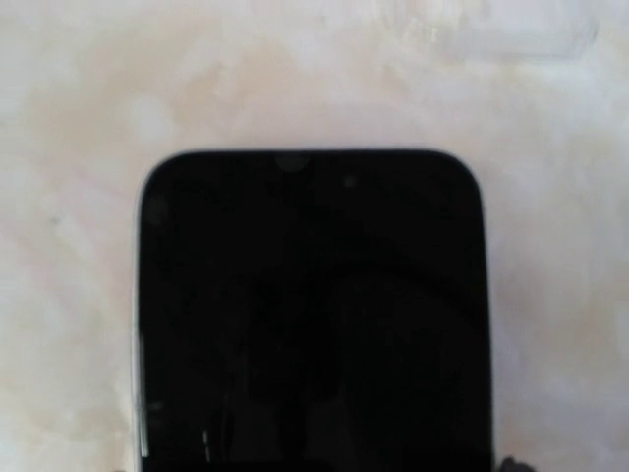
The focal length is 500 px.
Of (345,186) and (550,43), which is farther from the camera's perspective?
(550,43)

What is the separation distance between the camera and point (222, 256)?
0.091 meters

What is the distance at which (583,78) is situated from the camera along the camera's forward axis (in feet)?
0.534

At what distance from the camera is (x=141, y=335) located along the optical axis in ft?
0.290

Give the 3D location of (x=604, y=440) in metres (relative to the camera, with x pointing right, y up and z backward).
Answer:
(0.087, -0.060, -0.129)

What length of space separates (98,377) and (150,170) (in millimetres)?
57

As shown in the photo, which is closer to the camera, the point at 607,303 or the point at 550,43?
the point at 607,303

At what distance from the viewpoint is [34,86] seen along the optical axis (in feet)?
0.449

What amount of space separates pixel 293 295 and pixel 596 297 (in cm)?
10.4

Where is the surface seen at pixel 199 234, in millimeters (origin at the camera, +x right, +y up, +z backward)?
(-20, 0, -92)

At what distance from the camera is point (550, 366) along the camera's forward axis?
0.437 feet

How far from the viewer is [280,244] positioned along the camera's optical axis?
0.092 m

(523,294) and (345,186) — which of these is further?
(523,294)

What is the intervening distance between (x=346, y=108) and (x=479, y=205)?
64 mm

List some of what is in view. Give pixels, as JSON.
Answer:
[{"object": "clear phone case", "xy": [491, 33]}]

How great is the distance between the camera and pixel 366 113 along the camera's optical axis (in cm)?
14.7

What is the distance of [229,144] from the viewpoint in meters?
0.139

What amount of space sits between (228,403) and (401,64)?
0.116 meters
